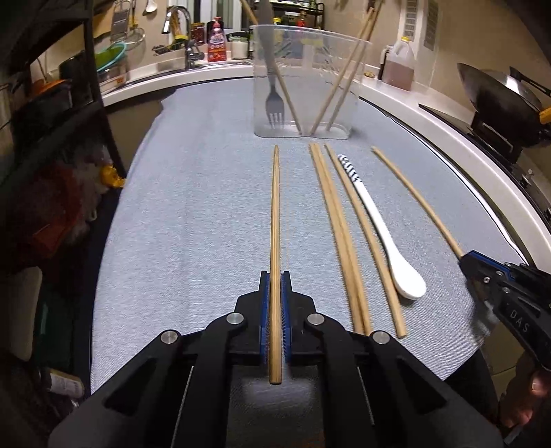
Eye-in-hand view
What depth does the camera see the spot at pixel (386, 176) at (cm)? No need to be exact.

It's 23 centimetres away.

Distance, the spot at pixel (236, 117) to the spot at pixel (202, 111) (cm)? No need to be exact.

Approximately 9 centimetres.

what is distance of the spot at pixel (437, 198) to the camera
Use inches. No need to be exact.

Looks like 8 inches.

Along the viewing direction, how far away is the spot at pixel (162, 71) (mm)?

853 millimetres or so.

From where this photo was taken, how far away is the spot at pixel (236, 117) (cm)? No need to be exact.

That's 32 centimetres.

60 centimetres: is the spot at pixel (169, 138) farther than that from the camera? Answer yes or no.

No.

